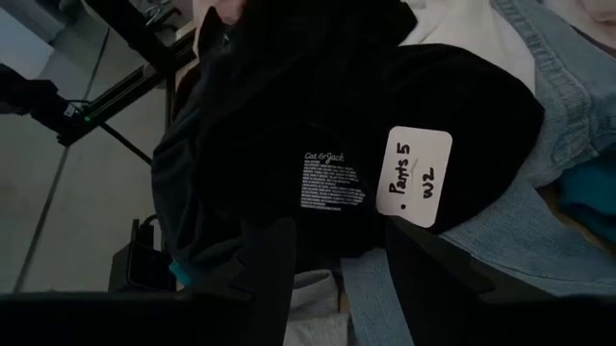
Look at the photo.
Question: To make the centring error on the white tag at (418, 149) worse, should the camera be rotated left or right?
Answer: Left.

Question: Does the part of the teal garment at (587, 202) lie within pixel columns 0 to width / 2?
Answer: No.

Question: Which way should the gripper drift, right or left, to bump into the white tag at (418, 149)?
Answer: Right.

